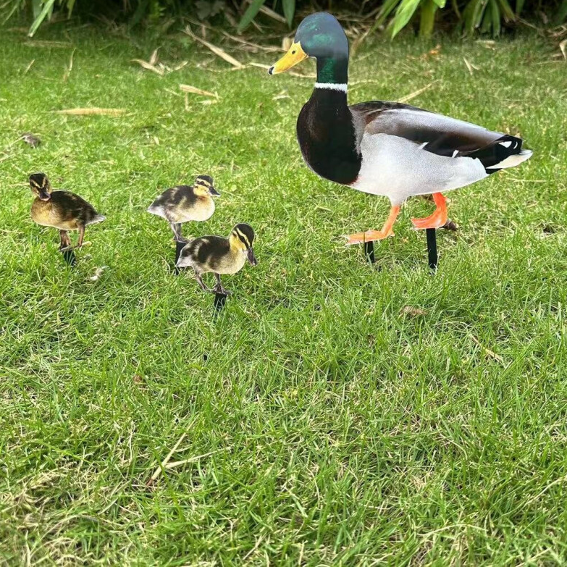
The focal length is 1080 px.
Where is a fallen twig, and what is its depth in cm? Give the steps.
Pixel: (213, 48)
Edge pixels: (185, 30), (241, 66)
Size in the image = √((241 − 185)² + (66 − 30)²) = 67 px
Real size ≈ 13.5 cm
Depth = focal length × real size ÷ size in the image = 1080 × 13.5 ÷ 67 = 217.6 cm
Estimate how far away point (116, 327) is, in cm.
115.8
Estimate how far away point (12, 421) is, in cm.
104.7
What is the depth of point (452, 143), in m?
1.124
